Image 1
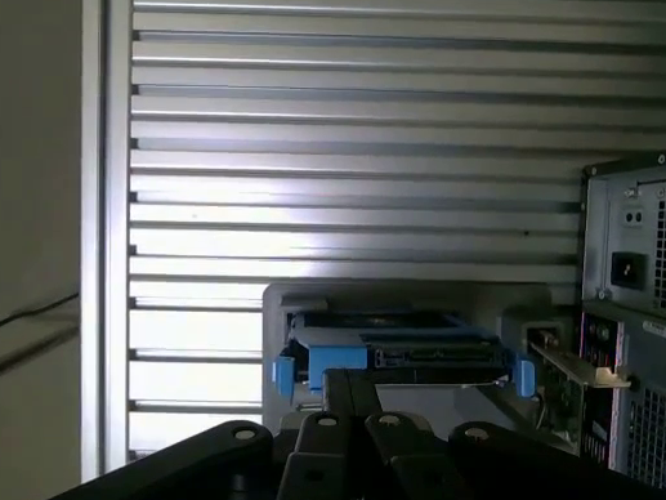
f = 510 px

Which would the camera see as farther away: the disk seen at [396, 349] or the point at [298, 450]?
disk seen at [396, 349]
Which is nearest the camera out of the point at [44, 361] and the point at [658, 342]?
point at [658, 342]
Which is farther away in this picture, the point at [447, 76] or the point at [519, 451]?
point at [447, 76]
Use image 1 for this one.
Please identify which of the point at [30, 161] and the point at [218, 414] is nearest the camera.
point at [218, 414]
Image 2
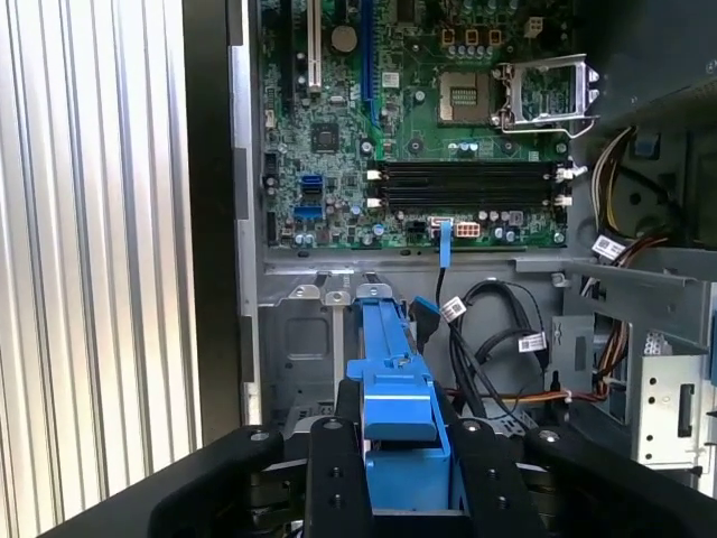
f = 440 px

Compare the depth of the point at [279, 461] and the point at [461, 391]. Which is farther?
point at [461, 391]
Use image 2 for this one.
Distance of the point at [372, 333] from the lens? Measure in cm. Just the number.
19.5
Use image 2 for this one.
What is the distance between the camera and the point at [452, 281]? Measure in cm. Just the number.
37.4
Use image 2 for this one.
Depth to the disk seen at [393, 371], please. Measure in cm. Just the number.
14.6
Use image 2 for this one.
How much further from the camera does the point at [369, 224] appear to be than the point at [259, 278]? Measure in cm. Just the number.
13.9
